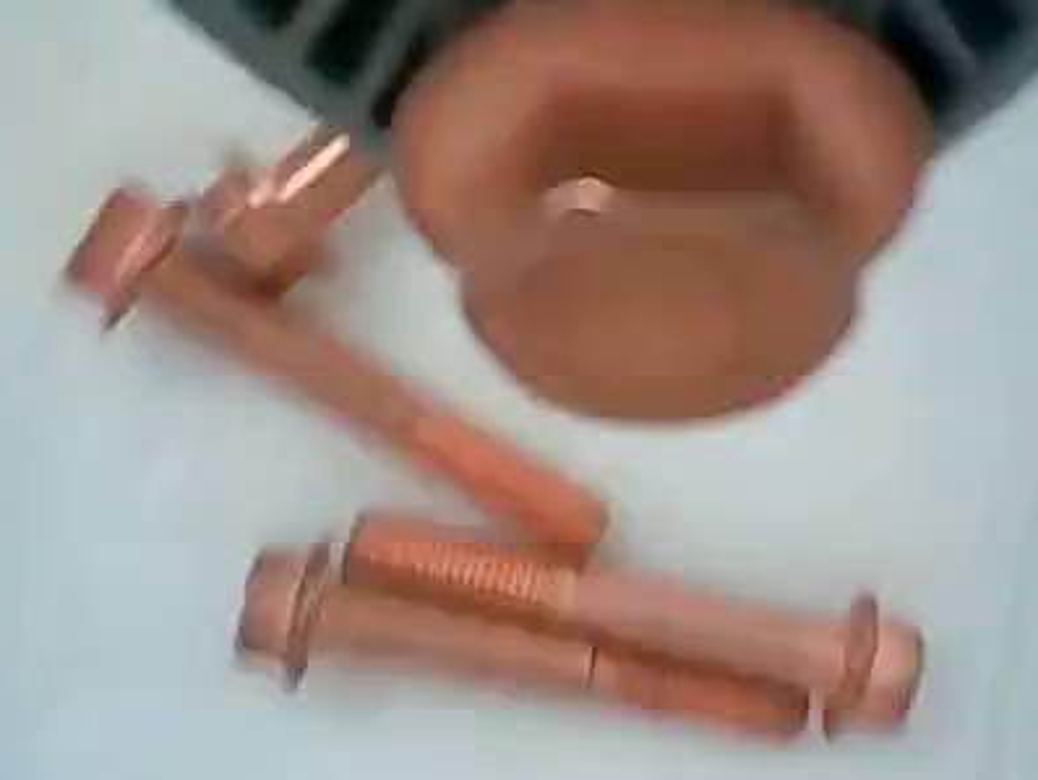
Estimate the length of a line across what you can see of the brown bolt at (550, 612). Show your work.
True span ≈ 13.8 cm
Edge pixels: (348, 577), (919, 676)
Span in pixels = sqrt((919 - 348)^2 + (676 - 577)^2) = 580 px
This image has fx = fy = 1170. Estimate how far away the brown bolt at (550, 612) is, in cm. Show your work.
Distance = focal length * true span / span in pixels = 1170 * 13.8 / 580 = 27.8 cm
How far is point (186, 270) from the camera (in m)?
0.312
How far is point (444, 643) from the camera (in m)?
0.296
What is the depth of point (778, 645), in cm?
28.6
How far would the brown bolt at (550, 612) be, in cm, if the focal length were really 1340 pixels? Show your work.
Distance = focal length * true span / span in pixels = 1340 * 13.8 / 580 = 31.9 cm
